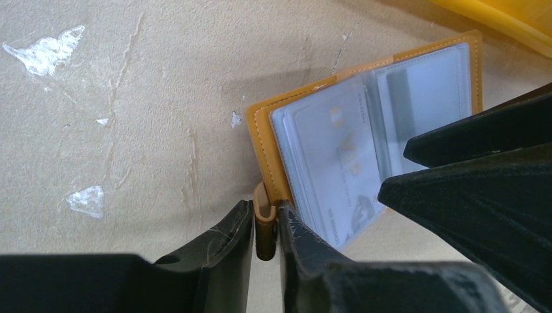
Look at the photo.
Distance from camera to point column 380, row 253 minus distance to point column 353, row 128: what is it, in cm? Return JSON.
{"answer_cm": 5.3}

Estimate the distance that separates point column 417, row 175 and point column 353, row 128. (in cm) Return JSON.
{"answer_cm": 5.1}

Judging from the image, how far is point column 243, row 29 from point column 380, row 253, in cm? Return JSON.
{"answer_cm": 18.0}

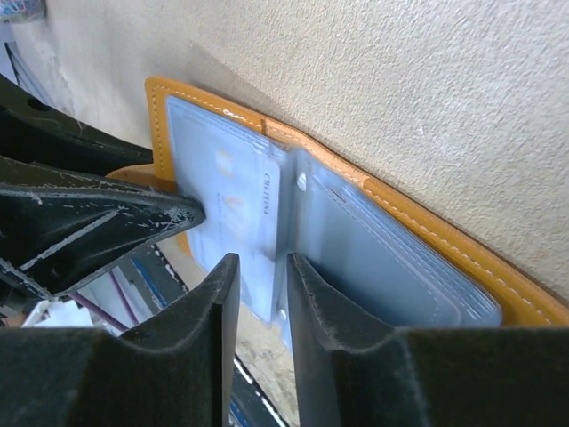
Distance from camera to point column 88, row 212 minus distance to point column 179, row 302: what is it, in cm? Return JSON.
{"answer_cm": 6.5}

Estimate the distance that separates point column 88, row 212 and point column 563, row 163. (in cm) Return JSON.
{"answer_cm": 15.9}

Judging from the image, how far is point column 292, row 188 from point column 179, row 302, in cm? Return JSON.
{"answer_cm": 5.7}

